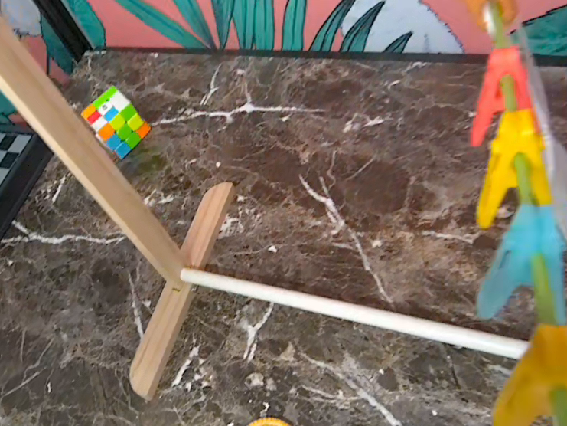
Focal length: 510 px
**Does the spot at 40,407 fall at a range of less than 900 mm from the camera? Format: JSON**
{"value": true}

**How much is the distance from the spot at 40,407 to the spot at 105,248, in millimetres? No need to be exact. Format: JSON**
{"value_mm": 170}

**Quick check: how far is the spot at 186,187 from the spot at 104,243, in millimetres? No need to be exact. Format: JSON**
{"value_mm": 115}

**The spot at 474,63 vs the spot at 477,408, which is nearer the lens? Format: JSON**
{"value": "spot at 477,408"}

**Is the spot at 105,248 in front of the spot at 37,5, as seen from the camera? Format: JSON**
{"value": true}

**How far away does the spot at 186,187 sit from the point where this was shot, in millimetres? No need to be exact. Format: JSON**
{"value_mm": 599}

